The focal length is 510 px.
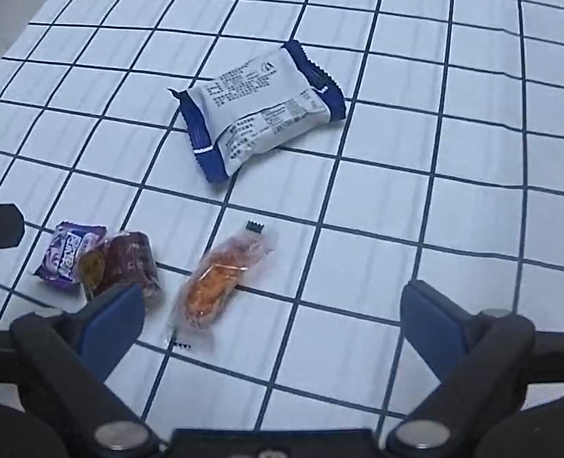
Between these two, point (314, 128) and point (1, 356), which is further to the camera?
point (314, 128)

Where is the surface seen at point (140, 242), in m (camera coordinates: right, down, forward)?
(-0.063, 0.007, 0.223)

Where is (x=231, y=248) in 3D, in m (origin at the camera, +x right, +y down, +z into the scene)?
(-0.023, 0.009, 0.236)

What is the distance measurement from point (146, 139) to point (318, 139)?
95mm

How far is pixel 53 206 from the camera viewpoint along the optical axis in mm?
263

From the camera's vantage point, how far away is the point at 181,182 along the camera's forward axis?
259mm

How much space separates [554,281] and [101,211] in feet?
0.741

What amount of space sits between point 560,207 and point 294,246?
0.132 metres

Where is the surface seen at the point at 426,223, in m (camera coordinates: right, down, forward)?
(0.067, -0.002, 0.232)

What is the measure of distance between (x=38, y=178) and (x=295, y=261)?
0.158 metres

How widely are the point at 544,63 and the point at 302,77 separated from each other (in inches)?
5.82

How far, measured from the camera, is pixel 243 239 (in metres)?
0.239

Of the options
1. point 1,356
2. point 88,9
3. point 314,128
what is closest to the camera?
point 1,356

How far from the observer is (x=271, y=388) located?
8.16 inches

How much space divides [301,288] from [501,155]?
121 mm

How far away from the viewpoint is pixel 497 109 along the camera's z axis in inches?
10.05

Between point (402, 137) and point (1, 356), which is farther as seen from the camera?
point (402, 137)

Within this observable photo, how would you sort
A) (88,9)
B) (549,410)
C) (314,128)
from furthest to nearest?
(88,9)
(314,128)
(549,410)

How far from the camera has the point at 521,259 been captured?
217mm

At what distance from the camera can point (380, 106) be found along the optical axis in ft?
0.872

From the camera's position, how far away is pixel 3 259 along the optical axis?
0.823ft

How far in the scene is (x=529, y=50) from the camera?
0.891 ft

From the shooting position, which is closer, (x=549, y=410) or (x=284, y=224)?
(x=549, y=410)
